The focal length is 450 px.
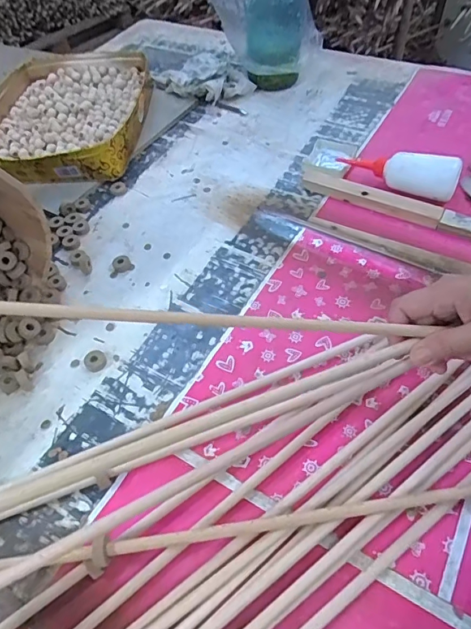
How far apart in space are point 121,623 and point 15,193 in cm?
45.5

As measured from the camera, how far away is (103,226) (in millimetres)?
694

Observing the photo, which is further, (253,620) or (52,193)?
(52,193)

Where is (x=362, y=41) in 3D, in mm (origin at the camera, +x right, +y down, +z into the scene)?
(380, -818, 1332)

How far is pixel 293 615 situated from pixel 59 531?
22.4 centimetres

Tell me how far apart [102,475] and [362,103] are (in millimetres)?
771

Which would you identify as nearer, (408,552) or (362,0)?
(408,552)

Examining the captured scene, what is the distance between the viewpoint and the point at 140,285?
62.0 cm

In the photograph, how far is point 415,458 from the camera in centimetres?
44.5

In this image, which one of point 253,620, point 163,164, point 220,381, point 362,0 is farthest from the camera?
point 362,0

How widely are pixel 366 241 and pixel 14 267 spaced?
1.561ft

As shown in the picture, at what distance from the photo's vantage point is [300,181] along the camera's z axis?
71.7 cm

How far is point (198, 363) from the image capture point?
0.536 meters

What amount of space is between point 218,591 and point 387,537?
15.4cm

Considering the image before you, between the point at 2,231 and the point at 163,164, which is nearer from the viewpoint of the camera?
the point at 2,231

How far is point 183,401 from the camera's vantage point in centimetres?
50.5

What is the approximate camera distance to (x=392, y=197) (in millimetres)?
654

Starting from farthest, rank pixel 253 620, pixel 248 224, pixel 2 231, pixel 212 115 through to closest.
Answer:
pixel 212 115 → pixel 248 224 → pixel 2 231 → pixel 253 620

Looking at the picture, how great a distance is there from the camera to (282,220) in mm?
673

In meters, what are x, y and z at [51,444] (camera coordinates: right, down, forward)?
(-0.198, 0.139, 0.489)

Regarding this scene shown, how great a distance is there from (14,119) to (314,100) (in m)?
0.578

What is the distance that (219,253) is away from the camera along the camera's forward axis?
64.3 centimetres

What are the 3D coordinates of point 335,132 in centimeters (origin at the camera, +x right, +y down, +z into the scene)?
(17.6, -32.2, 79.4)
